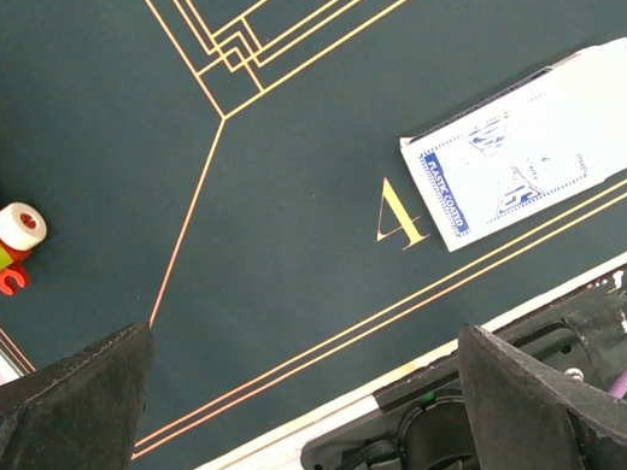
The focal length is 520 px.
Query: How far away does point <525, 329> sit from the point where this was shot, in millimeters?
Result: 319 millimeters
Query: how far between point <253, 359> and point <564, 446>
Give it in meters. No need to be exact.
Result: 0.28 meters
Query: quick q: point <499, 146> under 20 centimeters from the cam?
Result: No
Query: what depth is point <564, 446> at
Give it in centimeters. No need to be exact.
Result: 8 centimeters
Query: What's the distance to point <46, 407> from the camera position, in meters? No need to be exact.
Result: 0.09 meters
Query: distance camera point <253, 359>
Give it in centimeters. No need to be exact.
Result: 34 centimeters
